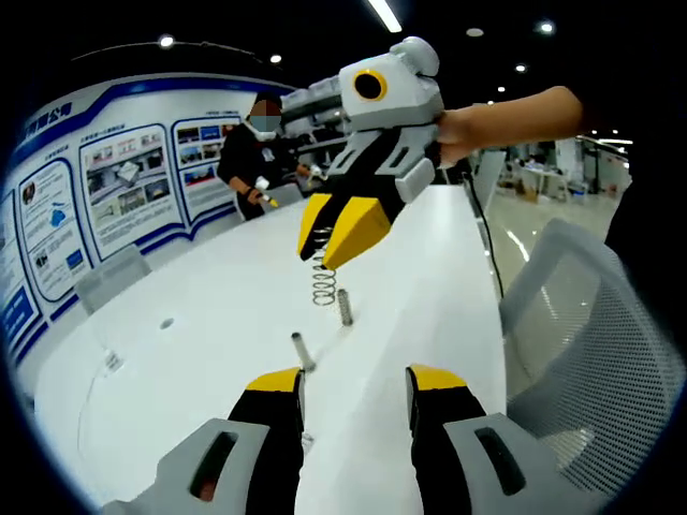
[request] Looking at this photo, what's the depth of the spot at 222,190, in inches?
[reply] The spot at 222,190 appears at a camera distance of 84.0 in.
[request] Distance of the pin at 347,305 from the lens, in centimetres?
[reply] From the lens, the pin at 347,305 is about 31.6 cm away.
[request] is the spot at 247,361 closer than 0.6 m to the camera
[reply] yes
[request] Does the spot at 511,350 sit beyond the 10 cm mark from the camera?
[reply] yes
